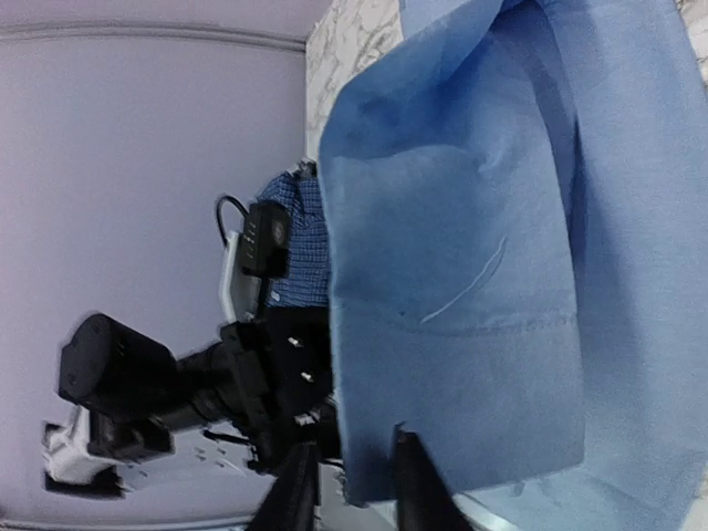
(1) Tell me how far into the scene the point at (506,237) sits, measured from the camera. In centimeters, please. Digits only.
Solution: 14.4
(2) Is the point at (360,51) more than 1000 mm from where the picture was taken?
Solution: no
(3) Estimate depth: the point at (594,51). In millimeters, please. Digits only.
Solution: 178
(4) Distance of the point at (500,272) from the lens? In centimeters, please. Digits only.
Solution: 13.8
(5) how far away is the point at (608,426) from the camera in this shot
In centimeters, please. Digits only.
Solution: 17.6
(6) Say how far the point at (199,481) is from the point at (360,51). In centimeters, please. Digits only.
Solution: 81.1
